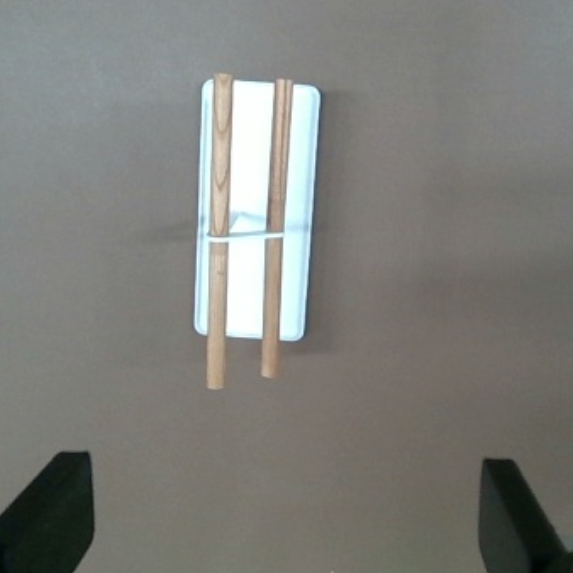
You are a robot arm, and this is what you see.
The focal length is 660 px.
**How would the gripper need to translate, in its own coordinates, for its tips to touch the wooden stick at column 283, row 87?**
Left by 2.4 cm, up by 15.1 cm, forward by 34.0 cm.

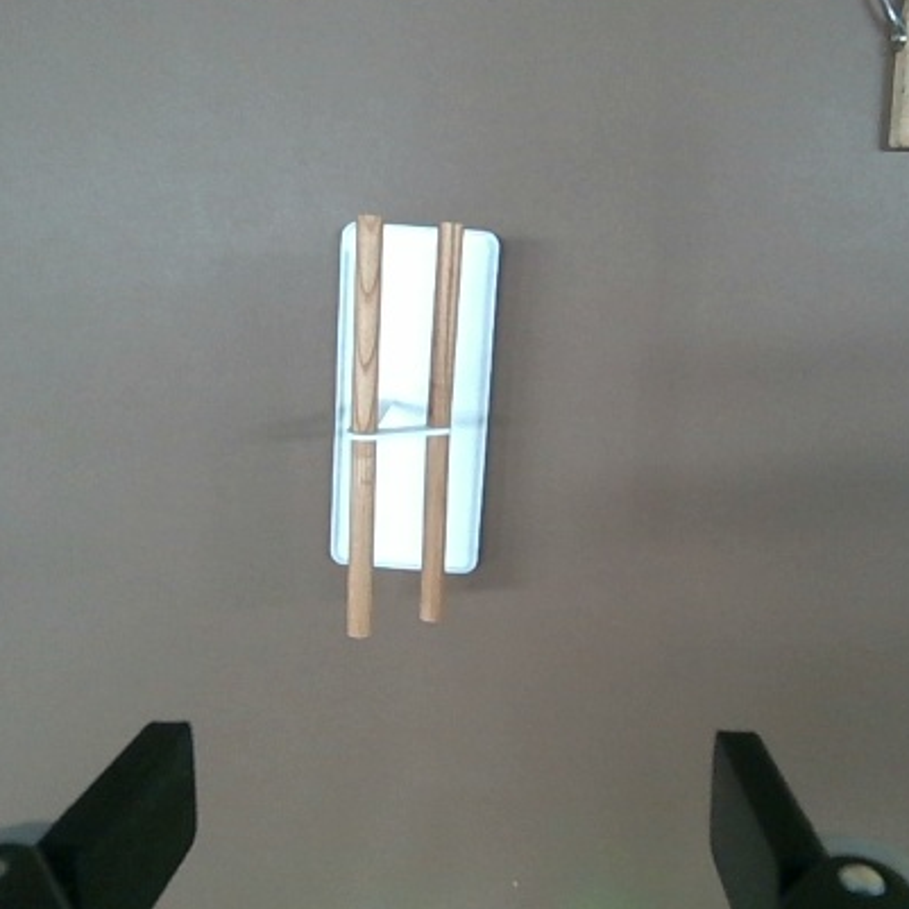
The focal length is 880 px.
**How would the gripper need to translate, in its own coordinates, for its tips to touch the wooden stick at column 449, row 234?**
Left by 2.4 cm, up by 15.1 cm, forward by 33.9 cm.

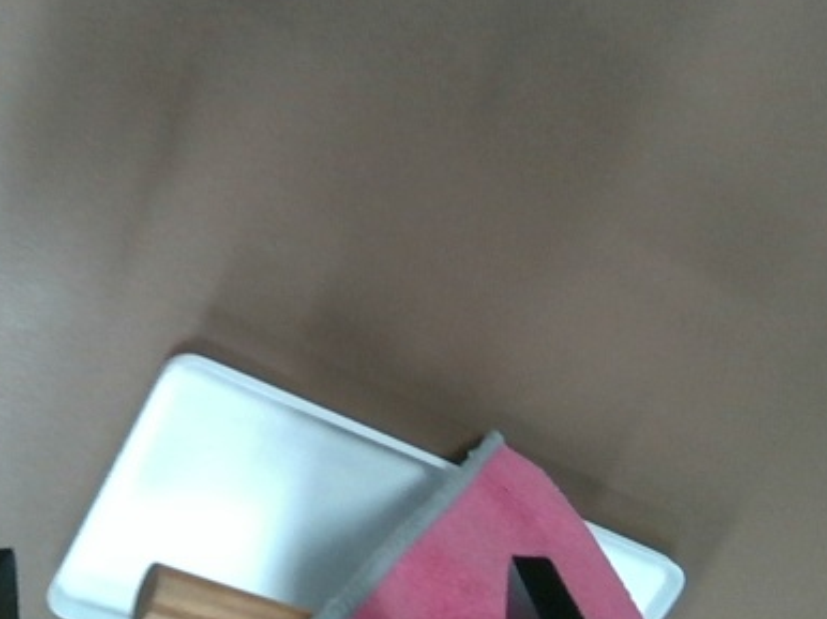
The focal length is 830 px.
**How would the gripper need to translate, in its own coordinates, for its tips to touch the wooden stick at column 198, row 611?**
Left by 3.1 cm, down by 6.1 cm, forward by 11.9 cm.

